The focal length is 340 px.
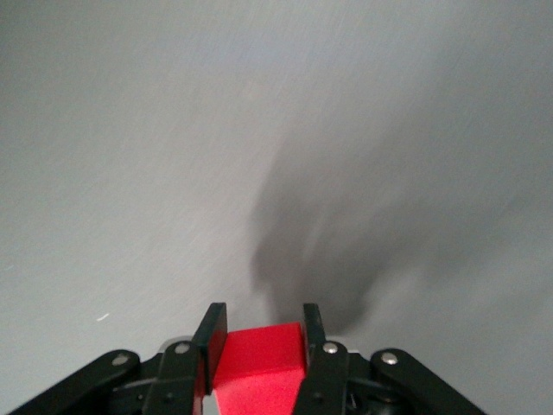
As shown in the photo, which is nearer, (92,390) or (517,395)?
(92,390)

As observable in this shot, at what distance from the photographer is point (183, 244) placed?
184mm

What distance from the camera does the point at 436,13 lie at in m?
0.150

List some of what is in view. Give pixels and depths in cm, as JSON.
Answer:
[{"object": "red cube", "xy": [260, 363], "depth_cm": 12.7}]

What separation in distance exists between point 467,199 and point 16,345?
0.276 m

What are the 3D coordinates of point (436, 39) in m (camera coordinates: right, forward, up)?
(0.073, 0.152, 0.078)

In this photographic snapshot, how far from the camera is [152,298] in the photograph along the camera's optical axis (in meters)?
0.192

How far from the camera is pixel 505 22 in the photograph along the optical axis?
0.148 m

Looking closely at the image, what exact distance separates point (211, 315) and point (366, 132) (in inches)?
4.41

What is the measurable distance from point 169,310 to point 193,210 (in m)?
0.061

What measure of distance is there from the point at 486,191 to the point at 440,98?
0.166 ft

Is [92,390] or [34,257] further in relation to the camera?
[34,257]

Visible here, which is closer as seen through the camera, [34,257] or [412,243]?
[412,243]

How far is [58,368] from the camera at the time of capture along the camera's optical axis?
0.208 m

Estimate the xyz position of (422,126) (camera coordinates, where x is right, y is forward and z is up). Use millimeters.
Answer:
(69, 159, 39)

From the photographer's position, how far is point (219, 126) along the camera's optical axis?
17.0 cm

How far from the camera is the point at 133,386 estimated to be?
105 mm

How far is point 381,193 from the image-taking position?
0.167m
